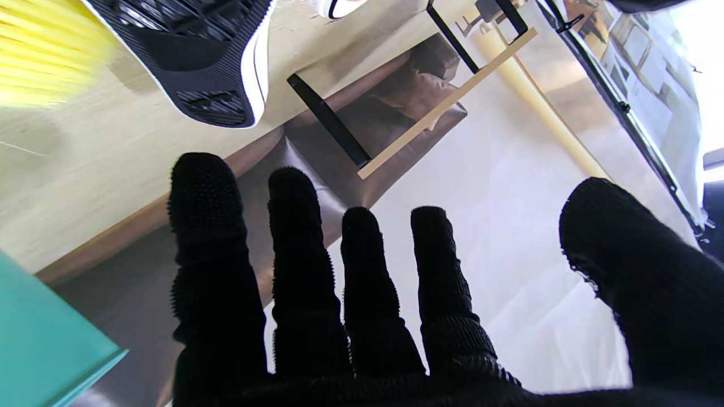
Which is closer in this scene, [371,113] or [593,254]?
[593,254]

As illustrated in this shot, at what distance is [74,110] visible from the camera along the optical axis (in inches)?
8.10

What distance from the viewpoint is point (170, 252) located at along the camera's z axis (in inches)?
18.18

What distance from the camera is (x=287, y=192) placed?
10.3 centimetres

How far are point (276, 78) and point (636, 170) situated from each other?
106.1cm

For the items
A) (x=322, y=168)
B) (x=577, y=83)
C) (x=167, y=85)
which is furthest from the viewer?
(x=577, y=83)

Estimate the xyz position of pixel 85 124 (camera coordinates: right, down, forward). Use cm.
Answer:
(-20.8, -5.6, 22.3)

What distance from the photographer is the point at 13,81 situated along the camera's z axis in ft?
0.446

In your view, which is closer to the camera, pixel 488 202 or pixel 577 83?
pixel 488 202

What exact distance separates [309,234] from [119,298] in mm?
474

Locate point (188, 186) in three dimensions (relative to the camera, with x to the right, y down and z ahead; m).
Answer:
(-0.053, -0.004, 0.090)

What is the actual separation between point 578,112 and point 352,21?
0.822 metres

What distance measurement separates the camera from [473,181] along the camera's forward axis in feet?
2.332

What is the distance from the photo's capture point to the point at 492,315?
2.032ft

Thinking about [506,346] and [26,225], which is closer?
[26,225]

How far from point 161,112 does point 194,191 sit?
0.809 ft

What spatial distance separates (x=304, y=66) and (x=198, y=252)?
1.204 feet

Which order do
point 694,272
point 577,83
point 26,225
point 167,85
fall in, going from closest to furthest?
1. point 694,272
2. point 167,85
3. point 26,225
4. point 577,83

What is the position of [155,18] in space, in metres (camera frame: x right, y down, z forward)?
(-0.099, -0.084, 0.141)

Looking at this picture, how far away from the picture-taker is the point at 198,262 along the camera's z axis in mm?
90

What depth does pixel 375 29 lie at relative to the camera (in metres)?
0.464

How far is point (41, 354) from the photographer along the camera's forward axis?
164 millimetres

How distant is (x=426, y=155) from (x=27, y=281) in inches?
24.41
